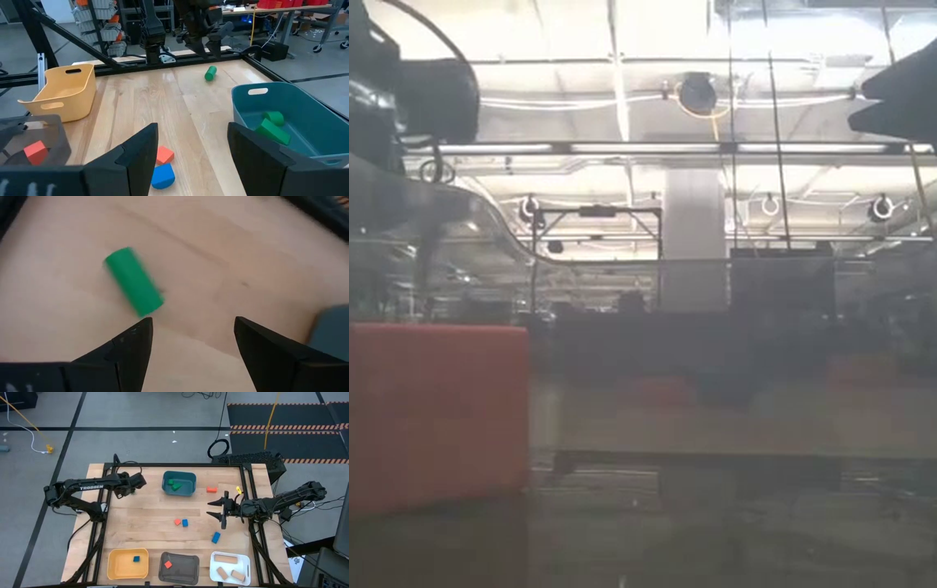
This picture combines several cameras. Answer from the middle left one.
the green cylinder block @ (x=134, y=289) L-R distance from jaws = 5 cm left
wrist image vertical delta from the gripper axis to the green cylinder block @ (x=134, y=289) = 1 cm up
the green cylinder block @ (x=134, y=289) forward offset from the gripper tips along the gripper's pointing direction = 5 cm
